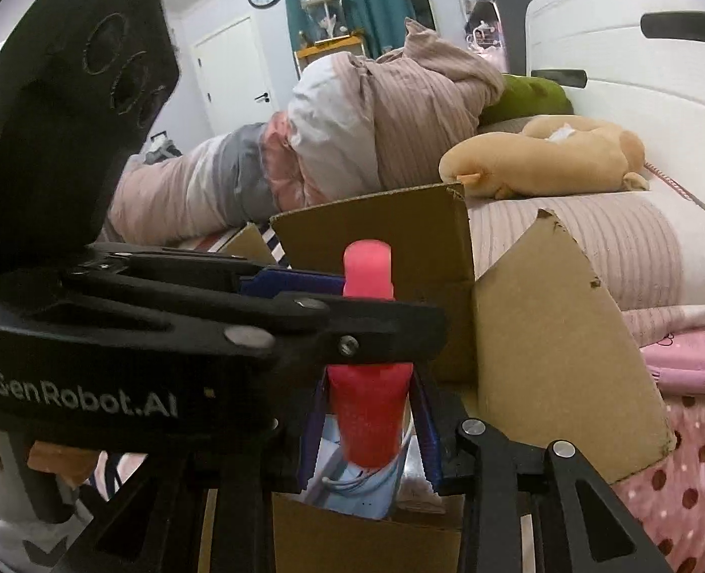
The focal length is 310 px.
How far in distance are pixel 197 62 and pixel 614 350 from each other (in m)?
4.117

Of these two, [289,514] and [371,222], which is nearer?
[289,514]

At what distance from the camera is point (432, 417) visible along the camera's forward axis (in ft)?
0.263

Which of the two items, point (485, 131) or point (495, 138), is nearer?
point (495, 138)

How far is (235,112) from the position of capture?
2940 mm

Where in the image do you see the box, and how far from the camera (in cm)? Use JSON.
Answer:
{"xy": [556, 348], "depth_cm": 9.5}

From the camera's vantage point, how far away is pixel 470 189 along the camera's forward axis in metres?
0.380

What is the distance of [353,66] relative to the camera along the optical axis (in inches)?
19.34

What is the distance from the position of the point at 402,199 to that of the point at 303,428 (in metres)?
0.140

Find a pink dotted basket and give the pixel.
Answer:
(692, 449)

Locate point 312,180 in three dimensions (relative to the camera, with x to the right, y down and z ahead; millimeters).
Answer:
(-85, -223, 625)

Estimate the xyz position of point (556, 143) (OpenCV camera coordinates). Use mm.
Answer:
(279, -199, 325)

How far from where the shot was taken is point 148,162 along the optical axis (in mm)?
2041

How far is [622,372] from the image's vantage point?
6.1 centimetres

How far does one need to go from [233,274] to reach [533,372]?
12.2 cm

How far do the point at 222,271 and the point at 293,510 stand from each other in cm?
10.7

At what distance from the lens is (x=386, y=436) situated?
11.5 cm

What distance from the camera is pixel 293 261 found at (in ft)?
0.734

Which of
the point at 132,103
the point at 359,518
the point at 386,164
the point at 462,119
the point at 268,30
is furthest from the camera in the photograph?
the point at 268,30
